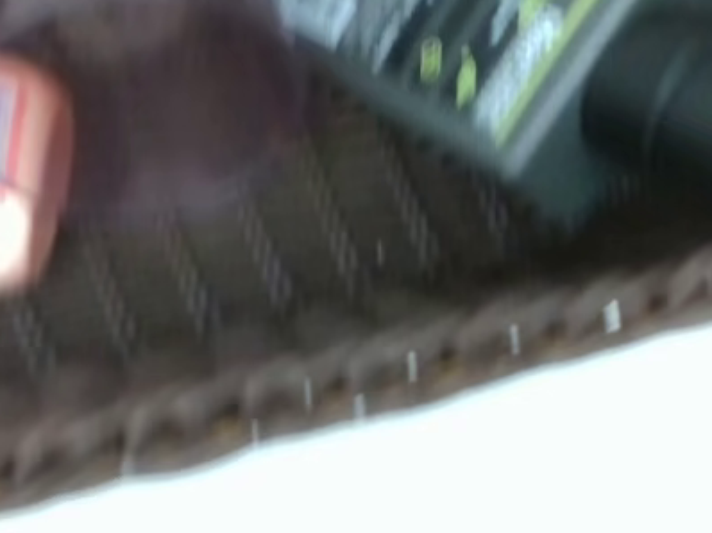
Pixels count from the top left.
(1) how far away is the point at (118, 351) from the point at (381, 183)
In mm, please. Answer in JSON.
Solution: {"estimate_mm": 88}
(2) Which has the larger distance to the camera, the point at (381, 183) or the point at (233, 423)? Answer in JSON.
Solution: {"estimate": "point at (381, 183)"}
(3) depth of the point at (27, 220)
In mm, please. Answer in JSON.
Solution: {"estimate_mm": 282}
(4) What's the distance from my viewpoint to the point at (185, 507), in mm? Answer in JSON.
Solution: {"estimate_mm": 303}
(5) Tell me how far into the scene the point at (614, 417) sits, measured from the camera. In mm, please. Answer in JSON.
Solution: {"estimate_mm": 310}
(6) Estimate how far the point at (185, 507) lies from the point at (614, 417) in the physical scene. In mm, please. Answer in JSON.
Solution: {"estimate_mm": 125}
